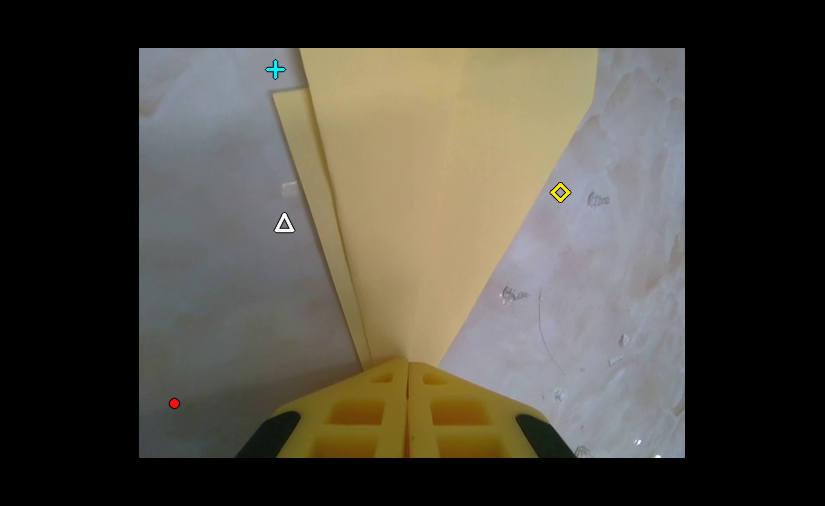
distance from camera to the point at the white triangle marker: 7.4 centimeters
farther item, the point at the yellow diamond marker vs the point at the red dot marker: The point at the yellow diamond marker
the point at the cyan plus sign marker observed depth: 6.8 centimeters
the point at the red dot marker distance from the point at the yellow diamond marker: 12.5 centimeters
